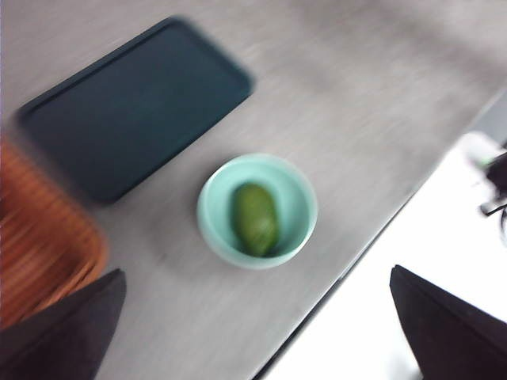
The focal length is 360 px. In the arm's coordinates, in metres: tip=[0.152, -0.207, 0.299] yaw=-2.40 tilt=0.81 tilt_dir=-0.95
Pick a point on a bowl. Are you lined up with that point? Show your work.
Bowl: at (211, 229)
Spot straight below the gripper: (229, 334)
Gap right in the picture ≈ -0.023 m
Gap up in the picture ≈ 0.097 m
Picture right, in the arm's axes = (cos(yaw), sin(yaw)) = (cos(-2.40), sin(-2.40)) = (-0.737, -0.675)
Picture up, in the arm's axes = (-sin(yaw), cos(yaw)) = (0.675, -0.737)
Move = gap right × picture right + gap up × picture up = -0.023 × (-0.737, -0.675) + 0.097 × (0.675, -0.737) = (0.082, -0.056) m
Target = tip + move = (0.152, -0.207) + (0.082, -0.056) = (0.234, -0.263) m
Distance to move = √(0.082² + (-0.056)²) = 0.099 m
Lined up (within 0.02 m)? 0.099 ≥ 0.02, so no
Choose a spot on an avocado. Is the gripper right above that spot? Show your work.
Avocado: at (255, 218)
Spot straight below the gripper: (229, 334)
Gap right in the picture ≈ 0.022 m
Gap up in the picture ≈ 0.110 m
Picture right, in the arm's axes = (cos(yaw), sin(yaw)) = (cos(-2.40), sin(-2.40)) = (-0.737, -0.675)
Picture up, in the arm's axes = (-sin(yaw), cos(yaw)) = (0.675, -0.737)
Move = gap right × picture right + gap up × picture up = 0.022 × (-0.737, -0.675) + 0.110 × (0.675, -0.737) = (0.058, -0.096) m
Target = tip + move = (0.152, -0.207) + (0.058, -0.096) = (0.210, -0.303) m
Distance to move = √(0.058² + (-0.096)²) = 0.112 m
Lined up (within 0.02 m)? 0.112 ≥ 0.02, so no
